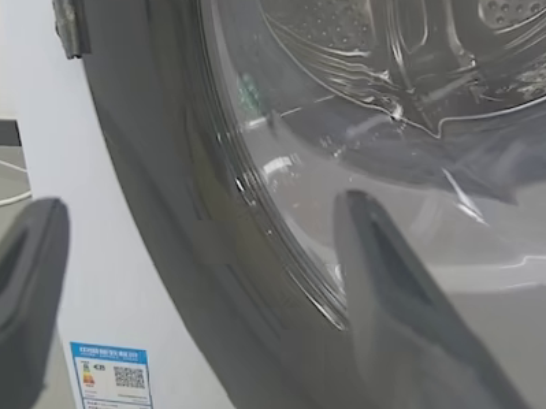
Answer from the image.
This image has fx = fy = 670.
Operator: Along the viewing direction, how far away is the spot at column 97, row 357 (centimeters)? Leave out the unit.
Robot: 58.5
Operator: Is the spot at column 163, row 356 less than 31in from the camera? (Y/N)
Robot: Y
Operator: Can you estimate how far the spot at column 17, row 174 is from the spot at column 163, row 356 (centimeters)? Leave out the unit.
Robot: 63.8
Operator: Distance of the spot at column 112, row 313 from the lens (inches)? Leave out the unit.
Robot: 21.7
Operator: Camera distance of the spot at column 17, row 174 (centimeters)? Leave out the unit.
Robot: 109.1
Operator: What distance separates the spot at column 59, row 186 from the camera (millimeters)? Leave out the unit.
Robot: 483
